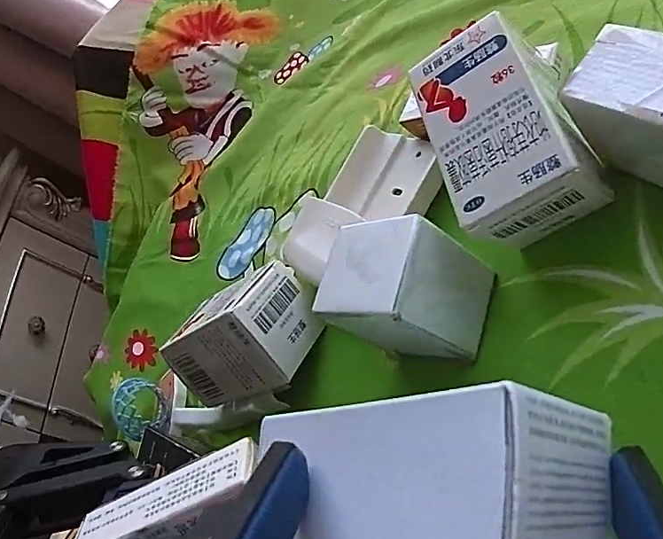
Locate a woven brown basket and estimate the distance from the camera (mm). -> not in frame
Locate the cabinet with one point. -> (34,307)
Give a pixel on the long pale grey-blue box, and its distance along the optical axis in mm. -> (449,496), 93 millimetres
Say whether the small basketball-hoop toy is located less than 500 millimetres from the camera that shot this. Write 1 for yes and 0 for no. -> no small basketball-hoop toy in this image
